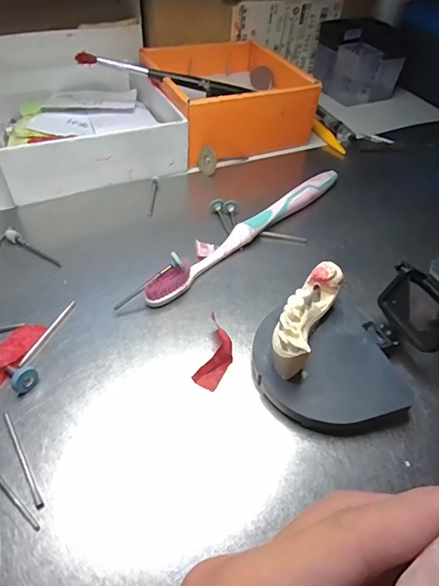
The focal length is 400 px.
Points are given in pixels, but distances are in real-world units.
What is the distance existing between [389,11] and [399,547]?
1.748 ft

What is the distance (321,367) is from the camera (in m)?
0.185

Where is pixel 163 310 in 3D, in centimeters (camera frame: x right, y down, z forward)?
(-3.0, 0.9, 21.5)

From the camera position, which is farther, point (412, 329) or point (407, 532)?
point (412, 329)

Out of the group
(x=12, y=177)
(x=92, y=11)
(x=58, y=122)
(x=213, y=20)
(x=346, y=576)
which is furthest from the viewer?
(x=92, y=11)

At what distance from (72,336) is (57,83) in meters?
0.264

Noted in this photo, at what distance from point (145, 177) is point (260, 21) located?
0.218 metres

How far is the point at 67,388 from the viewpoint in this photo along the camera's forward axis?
0.598 ft

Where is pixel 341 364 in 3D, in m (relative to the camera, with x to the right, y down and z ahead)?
(0.057, 0.034, 0.186)

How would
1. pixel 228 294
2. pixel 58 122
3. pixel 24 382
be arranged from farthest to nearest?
pixel 58 122 > pixel 228 294 > pixel 24 382

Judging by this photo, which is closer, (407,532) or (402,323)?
(407,532)

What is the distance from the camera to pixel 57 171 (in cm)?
27.0

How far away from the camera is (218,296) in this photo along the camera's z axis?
0.736ft

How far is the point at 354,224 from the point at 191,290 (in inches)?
5.18

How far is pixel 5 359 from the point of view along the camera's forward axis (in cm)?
18.4

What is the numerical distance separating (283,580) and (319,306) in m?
0.121

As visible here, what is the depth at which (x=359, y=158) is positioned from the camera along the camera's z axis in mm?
344

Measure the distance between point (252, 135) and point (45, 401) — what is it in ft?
0.826

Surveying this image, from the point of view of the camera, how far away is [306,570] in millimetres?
95

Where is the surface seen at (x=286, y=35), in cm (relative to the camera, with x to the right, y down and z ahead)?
(6.9, -26.5, 40.7)

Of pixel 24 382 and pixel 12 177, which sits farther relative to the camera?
pixel 12 177

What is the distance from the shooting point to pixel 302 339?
168mm

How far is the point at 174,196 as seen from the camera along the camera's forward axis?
320 mm
